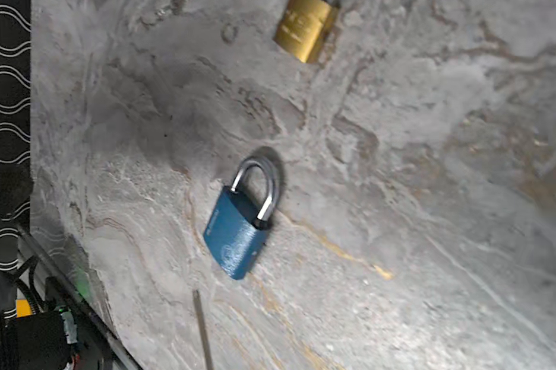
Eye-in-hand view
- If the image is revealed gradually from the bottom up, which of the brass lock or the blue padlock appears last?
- the brass lock
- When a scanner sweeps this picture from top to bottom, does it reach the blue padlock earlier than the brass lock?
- no
